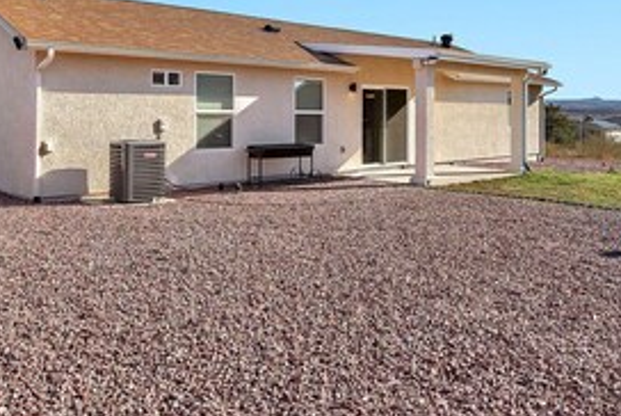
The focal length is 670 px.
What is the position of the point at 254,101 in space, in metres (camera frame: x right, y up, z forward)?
(-1.20, 2.35, 14.40)

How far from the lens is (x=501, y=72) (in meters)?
18.0

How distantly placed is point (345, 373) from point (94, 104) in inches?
371

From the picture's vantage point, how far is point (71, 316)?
18.4 feet

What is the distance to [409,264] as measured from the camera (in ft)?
24.4

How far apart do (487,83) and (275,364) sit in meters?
15.8

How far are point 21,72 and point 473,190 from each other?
8935mm

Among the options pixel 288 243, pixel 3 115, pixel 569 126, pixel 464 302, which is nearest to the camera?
pixel 464 302

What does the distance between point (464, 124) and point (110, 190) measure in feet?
36.1

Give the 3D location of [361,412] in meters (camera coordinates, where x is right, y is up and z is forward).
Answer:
(0.29, -1.09, 3.84)

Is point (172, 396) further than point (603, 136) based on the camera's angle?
No

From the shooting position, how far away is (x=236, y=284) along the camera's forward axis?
661 centimetres

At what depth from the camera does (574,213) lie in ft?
36.0

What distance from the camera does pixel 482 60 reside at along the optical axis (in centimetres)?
1601

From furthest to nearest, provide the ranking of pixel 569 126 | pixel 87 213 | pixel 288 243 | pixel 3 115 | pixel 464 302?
pixel 569 126
pixel 3 115
pixel 87 213
pixel 288 243
pixel 464 302

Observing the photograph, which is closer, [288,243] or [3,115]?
[288,243]

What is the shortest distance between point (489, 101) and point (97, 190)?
1248 cm

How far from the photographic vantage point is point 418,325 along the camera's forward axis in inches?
211

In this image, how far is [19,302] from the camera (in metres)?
6.00

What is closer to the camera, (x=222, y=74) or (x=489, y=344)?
(x=489, y=344)

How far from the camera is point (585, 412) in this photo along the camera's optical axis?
3.86 m

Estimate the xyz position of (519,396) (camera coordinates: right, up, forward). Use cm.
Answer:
(123, -108, 406)

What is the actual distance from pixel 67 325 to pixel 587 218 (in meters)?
8.13
